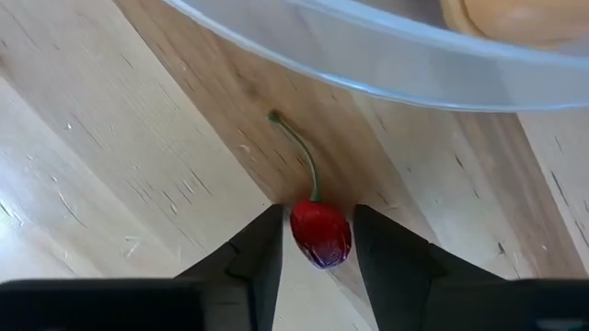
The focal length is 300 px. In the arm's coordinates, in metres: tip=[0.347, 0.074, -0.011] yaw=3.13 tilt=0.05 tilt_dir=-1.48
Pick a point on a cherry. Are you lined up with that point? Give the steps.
Cherry: at (320, 233)
Spot straight below the gripper: (324, 220)
Error right in the image ≈ -0.001 m
Error up in the image ≈ -0.001 m
Image right, in the arm's axes = (cos(yaw), sin(yaw)) = (cos(3.13), sin(3.13)) = (-1.000, 0.012)
Image up, in the arm's axes = (-sin(yaw), cos(yaw)) = (-0.012, -1.000)
Move = error right × image right + error up × image up = -0.001 × (-1.000, 0.012) + (-0.001) × (-0.012, -1.000) = (0.001, 0.001) m
Target = tip + move = (0.347, 0.074) + (0.001, 0.001) = (0.348, 0.075) m
Length of the move = √(0.001² + 0.001²) = 0.001 m
Lined up (within 0.02 m)? 0.001 < 0.02, so yes
